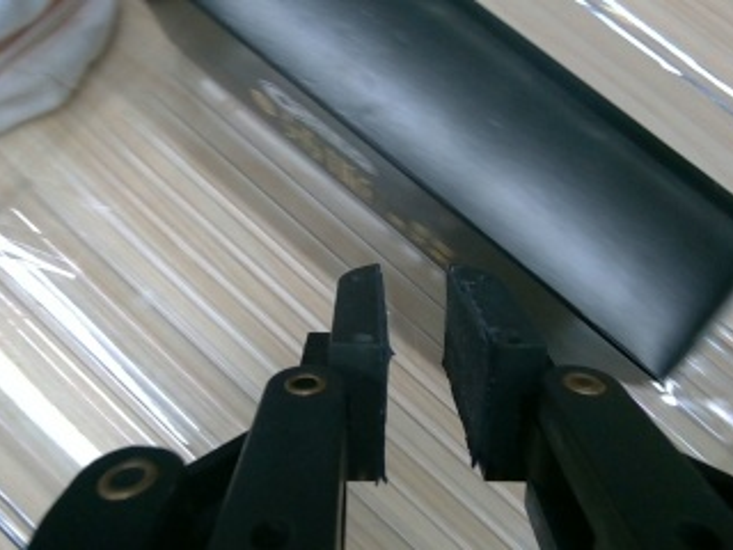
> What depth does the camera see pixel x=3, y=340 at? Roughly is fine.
17 cm
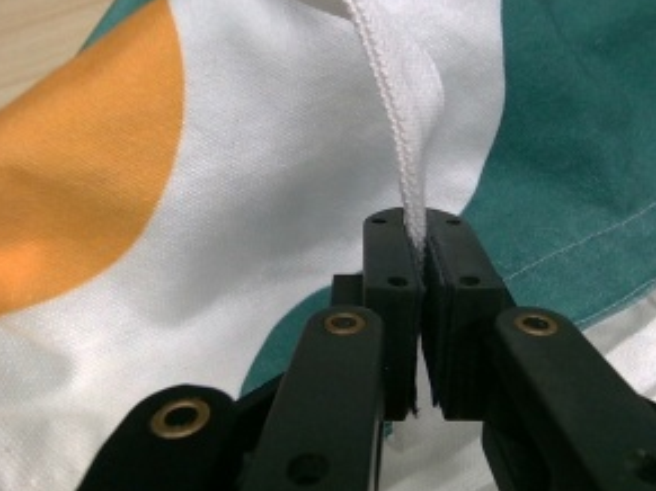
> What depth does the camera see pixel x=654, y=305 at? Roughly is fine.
15 cm
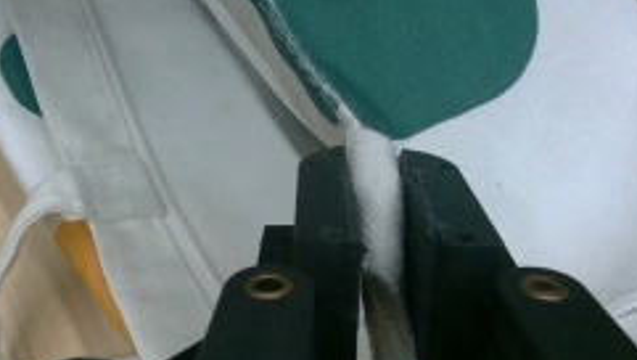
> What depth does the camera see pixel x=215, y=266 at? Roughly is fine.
20 cm
